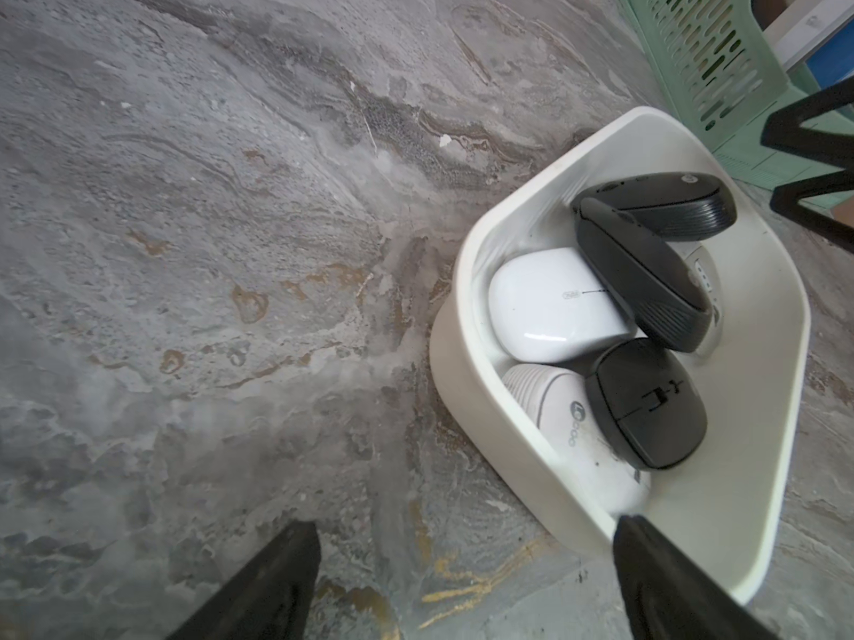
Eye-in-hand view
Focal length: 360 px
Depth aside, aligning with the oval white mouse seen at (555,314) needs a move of 0.044 m to the right and 0.013 m up.
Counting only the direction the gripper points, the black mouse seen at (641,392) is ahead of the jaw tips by 0.071 m.
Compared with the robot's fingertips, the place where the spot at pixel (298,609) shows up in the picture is lower.
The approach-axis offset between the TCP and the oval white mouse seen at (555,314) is 0.100 m.
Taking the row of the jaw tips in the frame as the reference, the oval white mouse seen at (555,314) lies above it.
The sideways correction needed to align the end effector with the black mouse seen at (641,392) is 0.079 m to the right.
